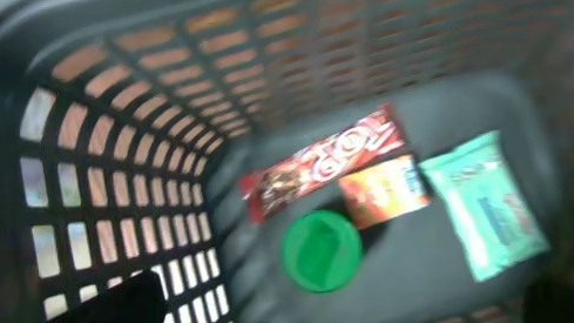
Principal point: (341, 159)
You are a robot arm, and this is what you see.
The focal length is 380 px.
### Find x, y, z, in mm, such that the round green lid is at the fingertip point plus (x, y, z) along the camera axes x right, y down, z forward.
[-16, 38, 209]

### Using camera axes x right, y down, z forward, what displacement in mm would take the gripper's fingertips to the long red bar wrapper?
[-20, -29, 285]

